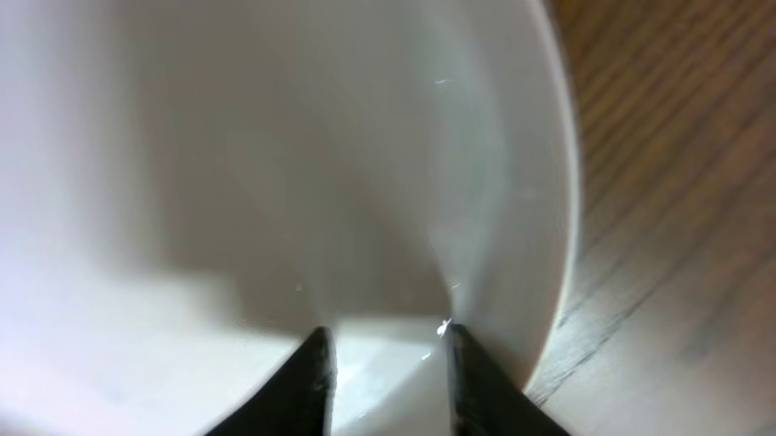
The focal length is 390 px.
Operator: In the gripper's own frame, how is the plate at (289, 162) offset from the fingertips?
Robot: 2.4 centimetres left / 4.3 centimetres up / 2.3 centimetres forward.
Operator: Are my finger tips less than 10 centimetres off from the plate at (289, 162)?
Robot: Yes.
